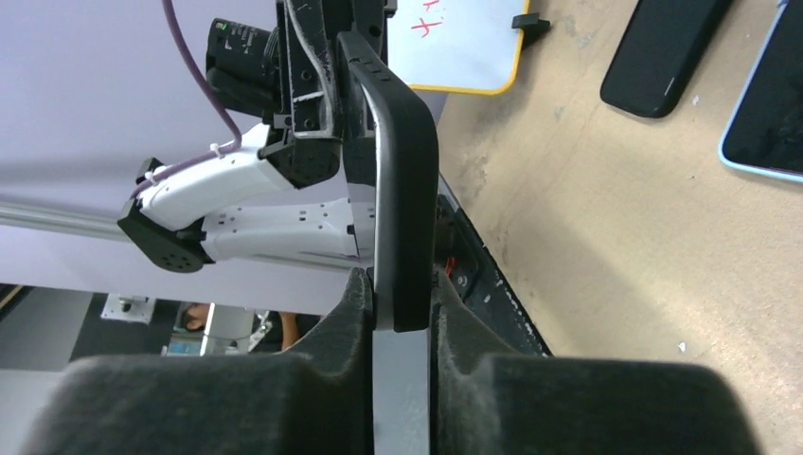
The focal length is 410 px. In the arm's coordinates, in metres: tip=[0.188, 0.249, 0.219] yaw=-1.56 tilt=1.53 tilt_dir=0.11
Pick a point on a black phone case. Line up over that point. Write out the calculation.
Black phone case: pixel (659, 111)
Where the gripper would land: (784, 337)
Gap right in the image ≈ 0.002 m
Gap up in the image ≈ 0.164 m
Image right, in the arm's axes = (cos(yaw), sin(yaw)) = (cos(-1.56), sin(-1.56)) = (0.011, -1.000)
Image up, in the arm's axes = (-sin(yaw), cos(yaw)) = (1.000, 0.011)
Move = gap right × image right + gap up × image up = 0.002 × (0.011, -1.000) + 0.164 × (1.000, 0.011) = (0.164, 0.000) m
Goal = tip + move = (0.188, 0.249) + (0.164, 0.000) = (0.352, 0.249) m
Length of the move = √(0.164² + 0.000²) = 0.164 m
Lined up before moving (within 0.02 m)? 0.164 ≥ 0.02, so no
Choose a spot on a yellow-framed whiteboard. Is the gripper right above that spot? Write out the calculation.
Yellow-framed whiteboard: pixel (453, 38)
Where the gripper would land: (784, 337)
Gap right in the image ≈ -0.124 m
Gap up in the image ≈ 0.393 m
Image right, in the arm's axes = (cos(yaw), sin(yaw)) = (cos(-1.56), sin(-1.56)) = (0.011, -1.000)
Image up, in the arm's axes = (-sin(yaw), cos(yaw)) = (1.000, 0.011)
Move = gap right × image right + gap up × image up = -0.124 × (0.011, -1.000) + 0.393 × (1.000, 0.011) = (0.392, 0.128) m
Goal = tip + move = (0.188, 0.249) + (0.392, 0.128) = (0.580, 0.377) m
Length of the move = √(0.392² + 0.128²) = 0.412 m
Lined up (within 0.02 m)? 0.412 ≥ 0.02, so no
